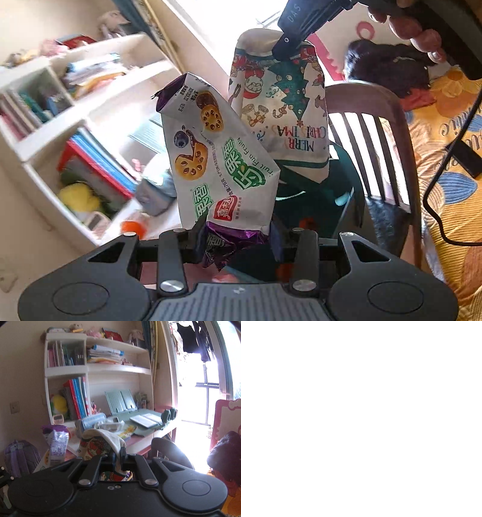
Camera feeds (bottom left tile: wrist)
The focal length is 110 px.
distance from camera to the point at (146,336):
1024mm.
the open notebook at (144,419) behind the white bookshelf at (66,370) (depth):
153mm.
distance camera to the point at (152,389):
1226mm.
